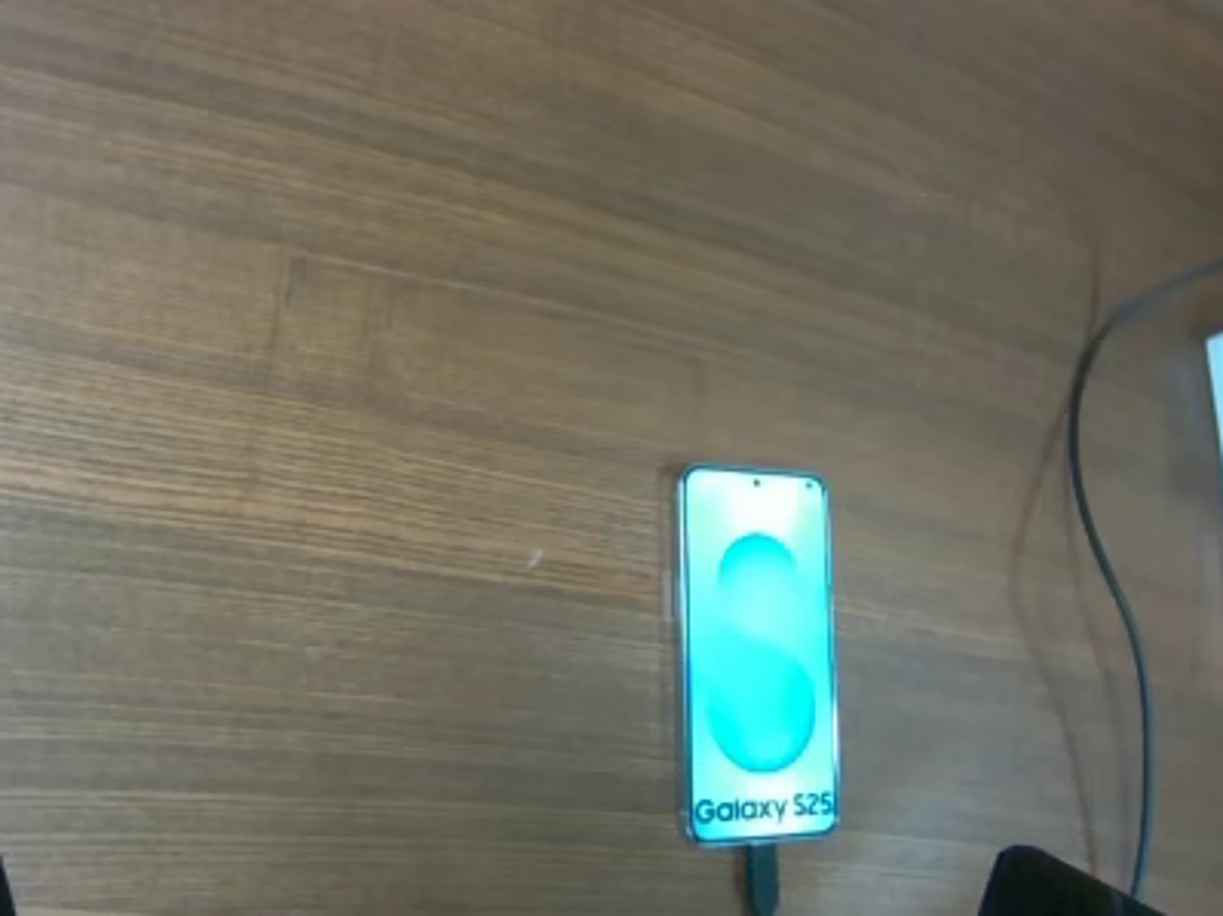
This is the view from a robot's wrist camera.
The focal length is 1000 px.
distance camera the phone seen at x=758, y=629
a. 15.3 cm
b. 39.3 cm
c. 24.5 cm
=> b. 39.3 cm
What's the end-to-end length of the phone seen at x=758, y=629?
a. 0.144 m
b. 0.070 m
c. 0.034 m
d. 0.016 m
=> a. 0.144 m
